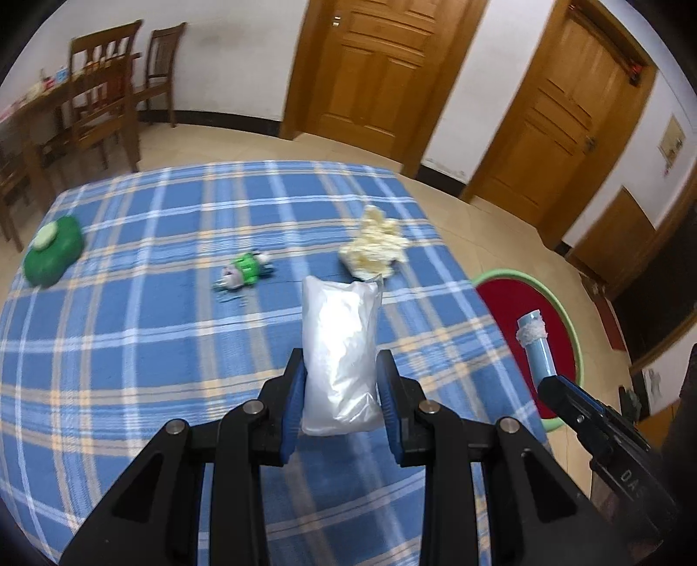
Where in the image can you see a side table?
[43,101]

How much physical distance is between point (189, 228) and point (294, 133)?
1786mm

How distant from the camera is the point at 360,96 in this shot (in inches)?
59.50

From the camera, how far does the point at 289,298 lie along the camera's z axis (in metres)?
0.216

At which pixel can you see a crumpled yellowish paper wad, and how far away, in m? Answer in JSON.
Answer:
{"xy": [374, 245], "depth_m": 0.225}

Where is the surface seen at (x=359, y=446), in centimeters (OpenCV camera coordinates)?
(0.9, 10.5, 15.6)

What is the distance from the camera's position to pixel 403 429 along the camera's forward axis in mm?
71

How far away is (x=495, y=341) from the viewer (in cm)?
23.8

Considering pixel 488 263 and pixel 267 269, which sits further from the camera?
pixel 488 263

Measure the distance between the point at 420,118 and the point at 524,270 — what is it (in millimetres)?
1218

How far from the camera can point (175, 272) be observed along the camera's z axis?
0.663ft

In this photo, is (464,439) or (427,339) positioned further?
(427,339)

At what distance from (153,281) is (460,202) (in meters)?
1.866

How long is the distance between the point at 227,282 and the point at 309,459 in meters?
0.143

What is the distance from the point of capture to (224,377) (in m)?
0.164

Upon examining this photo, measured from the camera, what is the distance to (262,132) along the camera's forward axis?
1.642m

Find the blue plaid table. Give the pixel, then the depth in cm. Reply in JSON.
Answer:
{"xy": [130, 330], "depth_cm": 15.9}

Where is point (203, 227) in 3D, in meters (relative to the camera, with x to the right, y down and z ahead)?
(-0.145, -0.062, 0.241)

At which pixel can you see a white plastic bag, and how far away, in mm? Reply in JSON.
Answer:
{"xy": [340, 353], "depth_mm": 108}

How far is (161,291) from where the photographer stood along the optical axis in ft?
0.614

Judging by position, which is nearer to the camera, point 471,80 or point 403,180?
point 471,80
